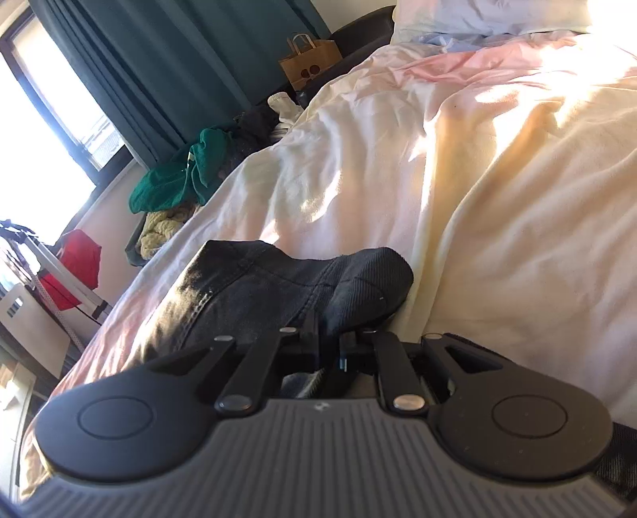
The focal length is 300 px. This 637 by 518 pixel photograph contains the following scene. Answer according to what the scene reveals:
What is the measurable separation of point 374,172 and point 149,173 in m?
1.24

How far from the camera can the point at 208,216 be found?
1.280ft

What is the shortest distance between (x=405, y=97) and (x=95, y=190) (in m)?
1.59

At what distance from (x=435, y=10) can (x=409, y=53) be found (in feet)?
0.67

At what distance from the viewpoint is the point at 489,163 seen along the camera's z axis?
19.4 cm

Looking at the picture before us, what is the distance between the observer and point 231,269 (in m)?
0.23

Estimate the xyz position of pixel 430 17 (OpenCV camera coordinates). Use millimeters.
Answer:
(245, -529, 498)

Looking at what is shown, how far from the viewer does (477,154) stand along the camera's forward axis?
8.30 inches

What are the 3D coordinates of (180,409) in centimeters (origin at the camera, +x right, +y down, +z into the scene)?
(-3.0, 3.4, 5.0)

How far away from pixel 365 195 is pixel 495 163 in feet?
0.39

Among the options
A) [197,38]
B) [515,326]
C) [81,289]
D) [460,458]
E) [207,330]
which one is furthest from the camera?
[197,38]

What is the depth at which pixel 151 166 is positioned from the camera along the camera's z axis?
1.21 metres

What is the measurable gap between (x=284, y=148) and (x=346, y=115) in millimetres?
104

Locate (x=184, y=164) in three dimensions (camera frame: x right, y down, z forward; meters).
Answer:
(-0.640, -0.380, 1.221)

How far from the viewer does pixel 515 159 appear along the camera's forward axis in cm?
18.4

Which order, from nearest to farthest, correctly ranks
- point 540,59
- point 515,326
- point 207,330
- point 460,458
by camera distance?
point 460,458 < point 515,326 < point 207,330 < point 540,59

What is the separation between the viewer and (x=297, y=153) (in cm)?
38.6

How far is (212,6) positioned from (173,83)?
497mm

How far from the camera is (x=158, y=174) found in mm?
1152

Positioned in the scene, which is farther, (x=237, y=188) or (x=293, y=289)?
(x=237, y=188)

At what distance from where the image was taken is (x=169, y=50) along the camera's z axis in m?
1.08

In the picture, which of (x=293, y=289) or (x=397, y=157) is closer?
(x=293, y=289)

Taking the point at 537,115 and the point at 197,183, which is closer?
the point at 537,115
